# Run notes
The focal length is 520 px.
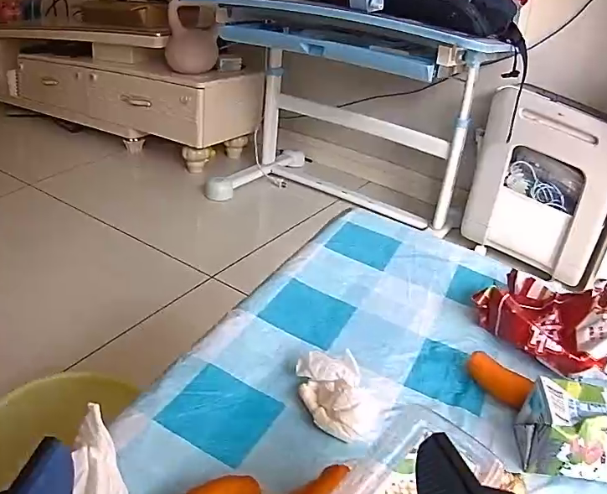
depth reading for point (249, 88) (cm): 158
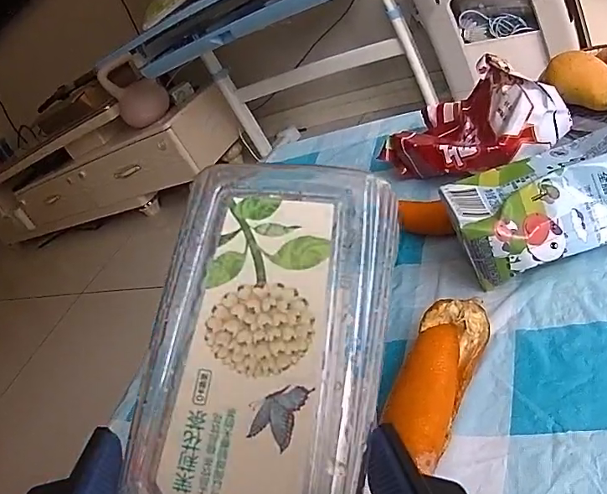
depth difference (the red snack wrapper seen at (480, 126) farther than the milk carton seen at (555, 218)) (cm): 10
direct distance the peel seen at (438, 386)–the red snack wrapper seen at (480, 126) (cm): 19
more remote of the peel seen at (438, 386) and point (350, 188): peel seen at (438, 386)
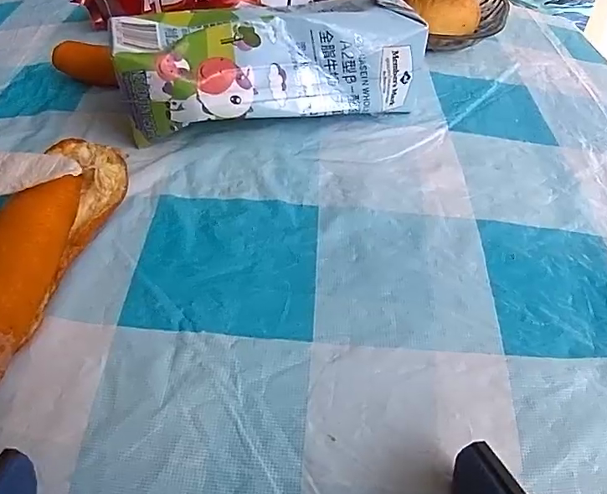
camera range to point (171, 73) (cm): 17
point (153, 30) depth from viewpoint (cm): 19
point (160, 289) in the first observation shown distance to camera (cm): 107
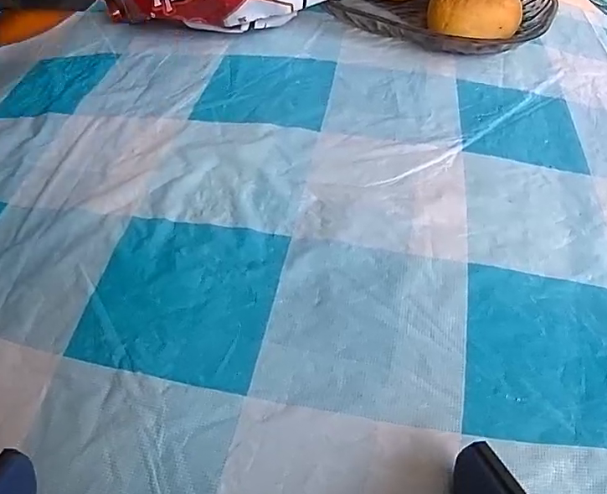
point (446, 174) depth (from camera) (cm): 18
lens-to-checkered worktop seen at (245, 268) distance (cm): 15
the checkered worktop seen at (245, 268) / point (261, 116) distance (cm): 8
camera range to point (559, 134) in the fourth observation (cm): 20
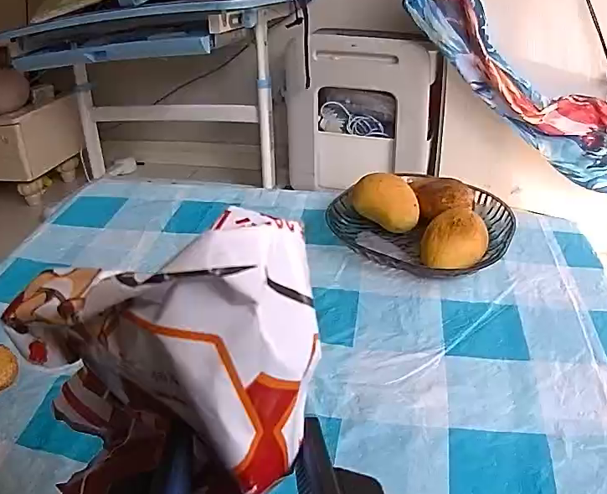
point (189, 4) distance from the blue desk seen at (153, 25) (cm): 21
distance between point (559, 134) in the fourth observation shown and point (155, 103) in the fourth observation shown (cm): 17
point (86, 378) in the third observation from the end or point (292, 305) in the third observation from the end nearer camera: point (86, 378) in the third observation from the end
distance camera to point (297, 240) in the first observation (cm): 132
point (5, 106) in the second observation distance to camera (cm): 231
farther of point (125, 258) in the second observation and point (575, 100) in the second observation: point (125, 258) in the second observation
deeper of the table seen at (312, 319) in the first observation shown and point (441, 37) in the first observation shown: point (441, 37) in the first observation shown
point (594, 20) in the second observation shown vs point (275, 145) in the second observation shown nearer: point (594, 20) in the second observation shown
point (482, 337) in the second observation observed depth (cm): 22
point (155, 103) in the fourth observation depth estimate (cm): 21
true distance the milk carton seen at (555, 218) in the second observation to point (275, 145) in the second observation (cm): 153
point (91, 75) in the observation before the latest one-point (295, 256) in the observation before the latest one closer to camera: point (295, 256) in the observation before the latest one
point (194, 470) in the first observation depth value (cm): 24
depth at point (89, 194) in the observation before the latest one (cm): 17
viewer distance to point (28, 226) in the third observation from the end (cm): 13
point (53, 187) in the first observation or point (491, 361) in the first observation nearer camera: point (491, 361) in the first observation
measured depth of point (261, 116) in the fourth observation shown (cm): 20
